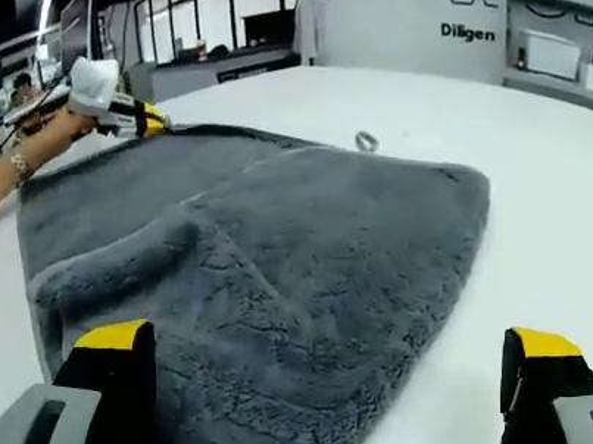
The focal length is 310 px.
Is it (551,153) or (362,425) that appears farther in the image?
(551,153)

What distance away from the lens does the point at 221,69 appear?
84.05 inches

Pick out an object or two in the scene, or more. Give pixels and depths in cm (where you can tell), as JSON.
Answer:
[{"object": "grey towel", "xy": [275, 249], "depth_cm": 21.1}, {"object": "small metal ring", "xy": [365, 140]}]

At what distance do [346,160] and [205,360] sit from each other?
0.233 m

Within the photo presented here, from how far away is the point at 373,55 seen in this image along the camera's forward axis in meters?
2.387

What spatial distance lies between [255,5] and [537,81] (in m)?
3.725

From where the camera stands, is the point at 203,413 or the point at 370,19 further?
the point at 370,19

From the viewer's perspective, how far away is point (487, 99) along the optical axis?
557 millimetres

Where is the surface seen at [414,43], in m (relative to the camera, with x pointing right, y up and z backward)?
(0.976, 1.490, -2.158)

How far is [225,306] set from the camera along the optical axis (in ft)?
0.551

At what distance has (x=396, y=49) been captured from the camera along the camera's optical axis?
7.423 feet

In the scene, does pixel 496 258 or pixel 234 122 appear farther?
pixel 234 122

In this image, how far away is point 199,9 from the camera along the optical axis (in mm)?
4180

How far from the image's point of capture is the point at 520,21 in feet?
4.909

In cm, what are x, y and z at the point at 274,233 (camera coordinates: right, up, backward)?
(-1.6, -0.8, -22.7)

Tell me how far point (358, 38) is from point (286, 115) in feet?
7.897

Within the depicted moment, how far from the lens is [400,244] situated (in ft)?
0.643

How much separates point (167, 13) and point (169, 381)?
661.1 cm
